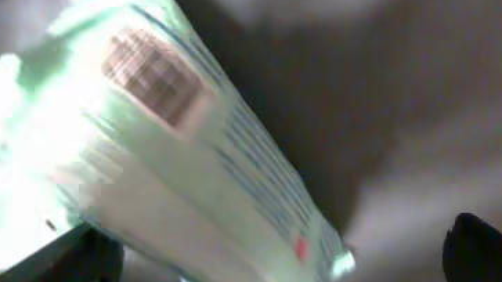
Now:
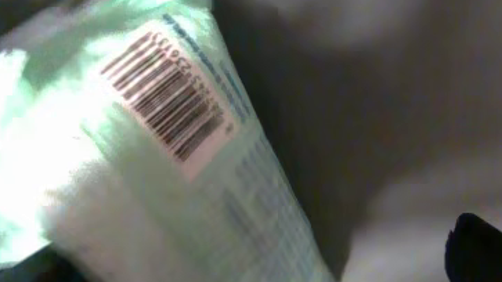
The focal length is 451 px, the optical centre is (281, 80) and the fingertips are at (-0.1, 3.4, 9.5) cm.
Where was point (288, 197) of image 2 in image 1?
[275, 152]
